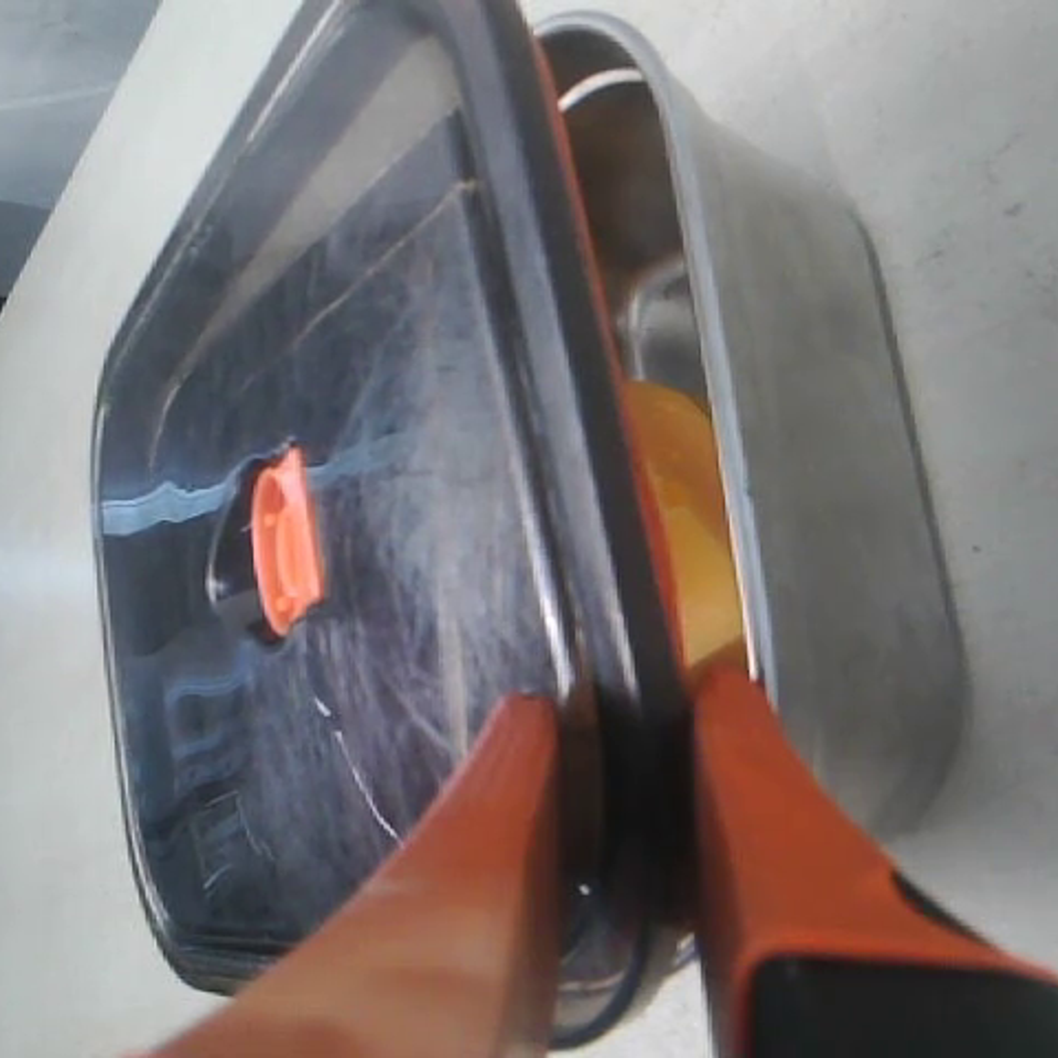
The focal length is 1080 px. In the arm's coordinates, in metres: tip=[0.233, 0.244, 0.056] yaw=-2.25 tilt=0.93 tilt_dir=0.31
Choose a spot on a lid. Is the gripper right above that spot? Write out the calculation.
Lid: pixel (360, 331)
Going straight down, the gripper lands at: (818, 760)
Offset right in the image ≈ -0.061 m
Offset up in the image ≈ 0.061 m
Image right, in the arm's axes = (cos(yaw), sin(yaw)) = (cos(-2.25), sin(-2.25)) = (-0.628, -0.778)
Image up, in the arm's axes = (-sin(yaw), cos(yaw)) = (0.778, -0.628)
Move = offset right × image right + offset up × image up = -0.061 × (-0.628, -0.778) + 0.061 × (0.778, -0.628) = (0.086, 0.009) m
Target = tip + move = (0.233, 0.244) + (0.086, 0.009) = (0.319, 0.253) m
Length of the move = √(0.086² + 0.009²) = 0.086 m
Lined up (within 0.02 m)? 0.086 ≥ 0.02, so no
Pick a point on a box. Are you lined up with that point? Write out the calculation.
Box: pixel (843, 439)
Going straight down, the gripper lands at: (818, 760)
Offset right in the image ≈ -0.013 m (measured parallel to the ground, though from here the point appears right of the landing spot)
Offset up in the image ≈ 0.046 m
Image right, in the arm's axes = (cos(yaw), sin(yaw)) = (cos(-2.25), sin(-2.25)) = (-0.628, -0.778)
Image up, in the arm's axes = (-sin(yaw), cos(yaw)) = (0.778, -0.628)
Move = offset right × image right + offset up × image up = -0.013 × (-0.628, -0.778) + 0.046 × (0.778, -0.628) = (0.044, -0.019) m
Target = tip + move = (0.233, 0.244) + (0.044, -0.019) = (0.277, 0.225) m
Length of the move = √(0.044² + (-0.019)²) = 0.048 m
Lined up (within 0.02 m)? 0.048 ≥ 0.02, so no
